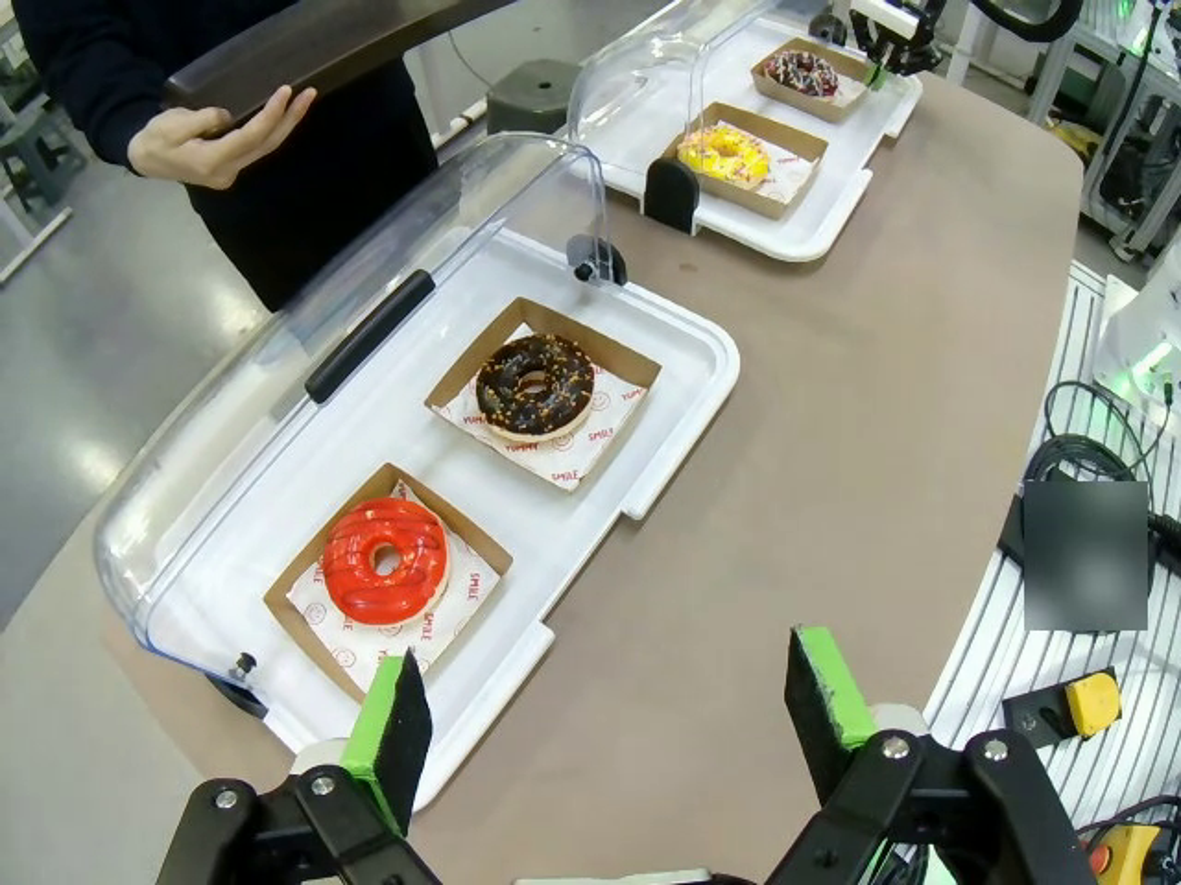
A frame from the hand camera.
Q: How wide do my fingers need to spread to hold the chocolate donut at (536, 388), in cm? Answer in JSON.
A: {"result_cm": 9.1}
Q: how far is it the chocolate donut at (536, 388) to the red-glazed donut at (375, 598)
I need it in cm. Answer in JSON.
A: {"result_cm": 20.0}
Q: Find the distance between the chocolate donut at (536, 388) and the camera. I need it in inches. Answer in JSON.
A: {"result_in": 20.3}
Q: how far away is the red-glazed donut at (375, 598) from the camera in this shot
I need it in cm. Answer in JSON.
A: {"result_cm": 43.8}
